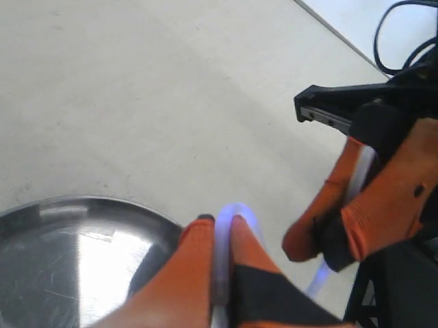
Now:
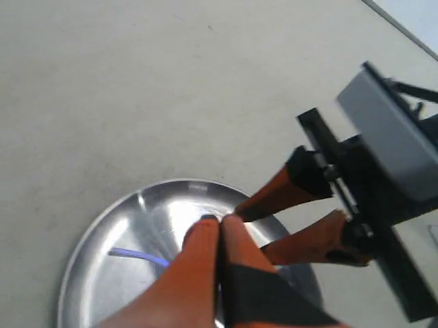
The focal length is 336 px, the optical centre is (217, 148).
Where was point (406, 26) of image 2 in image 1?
out of view
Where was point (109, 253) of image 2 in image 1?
out of view
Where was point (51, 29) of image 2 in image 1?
out of view
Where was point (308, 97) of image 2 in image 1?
[207, 70]
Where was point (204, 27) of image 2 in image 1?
out of view
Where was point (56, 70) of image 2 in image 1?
out of view
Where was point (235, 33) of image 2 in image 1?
out of view
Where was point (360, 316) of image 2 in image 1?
hidden
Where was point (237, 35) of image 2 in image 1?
out of view
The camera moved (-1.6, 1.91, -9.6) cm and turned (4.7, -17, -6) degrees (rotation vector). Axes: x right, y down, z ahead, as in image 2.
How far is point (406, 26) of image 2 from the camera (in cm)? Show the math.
Match in image 1: out of view, so can't triangulate
Estimated depth ≈ 81.4 cm
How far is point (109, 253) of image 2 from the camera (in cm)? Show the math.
Match in image 1: out of view, so can't triangulate
Estimated depth ≈ 33.9 cm
